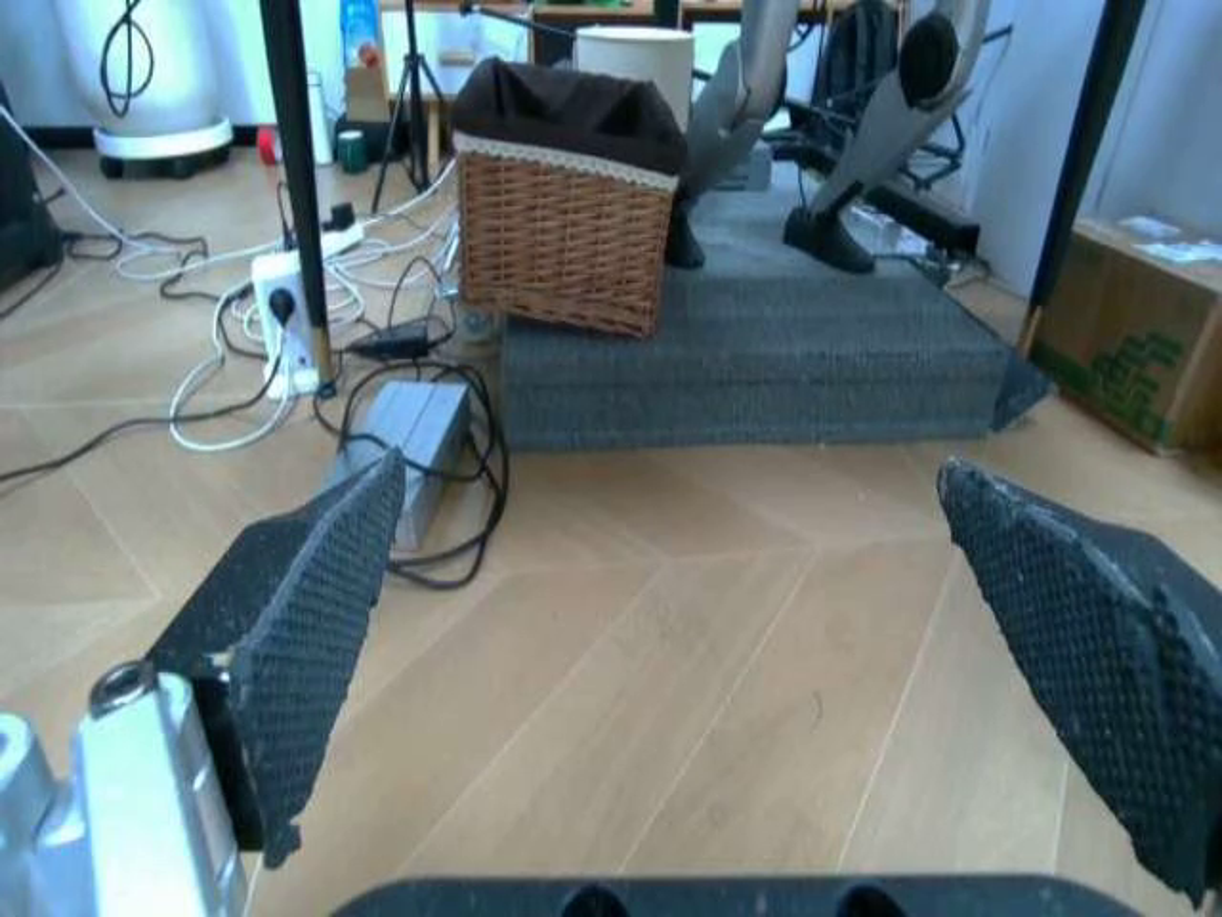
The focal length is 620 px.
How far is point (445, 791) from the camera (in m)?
0.555
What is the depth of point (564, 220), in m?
0.862
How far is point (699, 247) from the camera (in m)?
1.178
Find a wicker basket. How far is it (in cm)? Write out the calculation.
Pixel: (562, 228)
Edge pixels: (462, 221), (664, 255)
Span in pixels = √((664 − 462)² + (255 − 221)²) = 205 px
Real span ≈ 28.8 cm
Distance from the camera = focal length × real span / span in pixels = 620 × 28.8 / 205 = 87.1 cm
